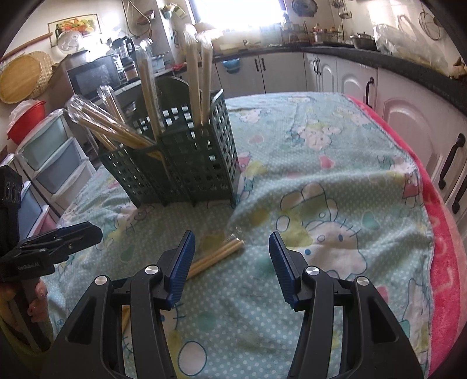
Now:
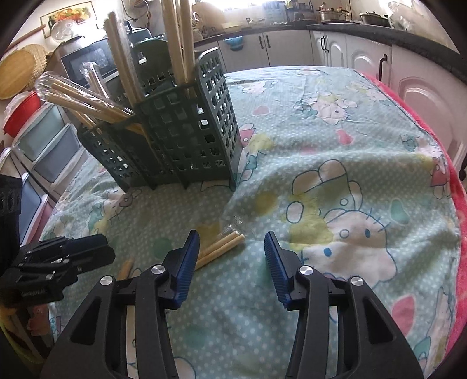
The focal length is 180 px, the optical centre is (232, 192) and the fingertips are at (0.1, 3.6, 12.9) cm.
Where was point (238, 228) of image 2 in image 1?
[238, 236]
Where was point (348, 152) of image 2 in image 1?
[327, 174]
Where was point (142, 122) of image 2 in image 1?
[163, 150]
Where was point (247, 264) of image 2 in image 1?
[247, 263]
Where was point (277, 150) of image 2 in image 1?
[269, 175]
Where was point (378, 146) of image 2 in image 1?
[355, 168]
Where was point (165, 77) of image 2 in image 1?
[178, 111]
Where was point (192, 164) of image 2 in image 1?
[201, 186]
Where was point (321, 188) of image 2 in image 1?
[303, 205]
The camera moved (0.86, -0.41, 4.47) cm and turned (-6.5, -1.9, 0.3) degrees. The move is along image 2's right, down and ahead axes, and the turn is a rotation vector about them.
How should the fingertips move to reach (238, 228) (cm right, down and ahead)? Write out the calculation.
Same point in image 1: (238, 236)
Lens distortion: small
With the camera's turn undone = (238, 236) rotated by (6.5, 1.9, -0.3) degrees = (244, 215)
Shift in y = 215 - 228 = -13 px
Pixels from centre = 215 - 192 = 23 px
Depth = (focal length · move down - pixels from centre · move ahead) / shift = (180 · (-0.41) - 23 · 4.47) / (-13) = (-73.8 - 102.81) / (-13) = -176.61 / (-13) = 13.6 cm
Right of the camera = (x - centre x) · depth / focal length = (238 - 232) · 13.6 / 180 = 0.5 cm
Down from the camera = (y - centre y) · depth / focal length = (228 - 192) · 13.6 / 180 = 2.7 cm
From the fingertips = (right, down, depth) - fingertips = (0.5, 2.7, 13.6) - (0.1, 3.6, 12.9) = (0.4, -0.9, 0.7) cm
Between the fingers? maybe
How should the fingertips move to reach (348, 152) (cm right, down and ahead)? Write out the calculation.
Same point in image 1: (327, 174)
Lens distortion: too large to triangulate
Depth by eye ≈ 15.6 cm
Right of the camera ≈ 12.1 cm
Down from the camera ≈ -4.2 cm
From the fingertips = (right, down, depth) - fingertips = (12.1, -4.2, 15.6) - (0.1, 3.6, 12.9) = (12.0, -7.8, 2.7) cm
Between the fingers? no
